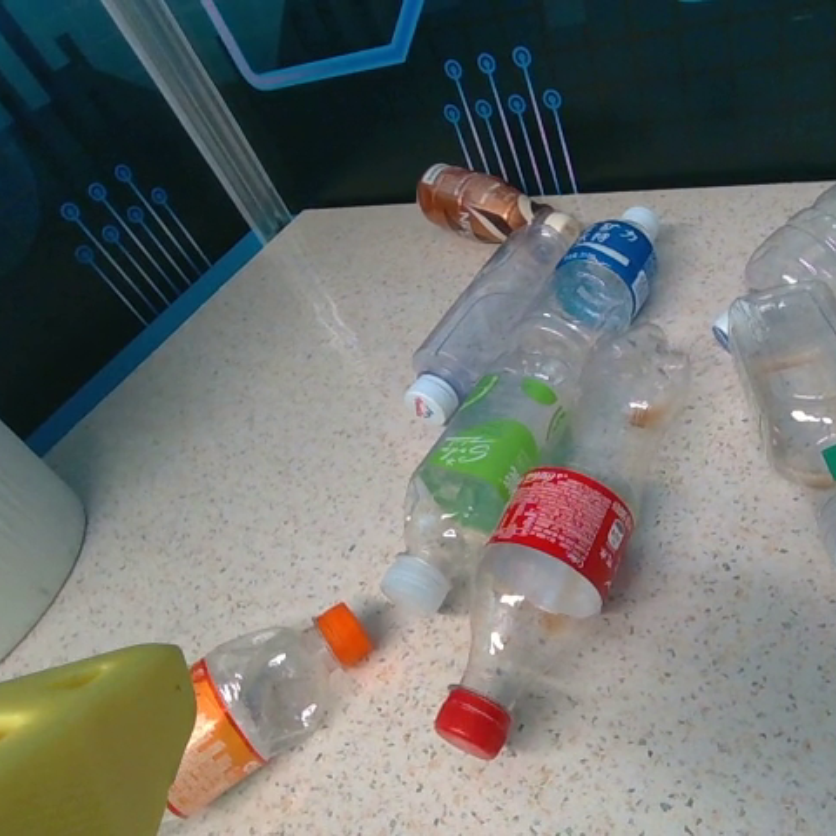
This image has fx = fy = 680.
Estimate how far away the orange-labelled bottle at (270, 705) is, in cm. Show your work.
Actual size ~ 6.1 cm
Endpoints: (228, 641), (297, 744)
Apparent size = sqrt((297 - 228)**2 + (744 - 641)**2) = 124 px
Depth = focal length * actual size / apparent size = 680 * 6.1 / 124 = 33.5 cm
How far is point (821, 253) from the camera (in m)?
0.396
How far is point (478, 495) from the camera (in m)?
0.347
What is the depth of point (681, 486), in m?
0.377
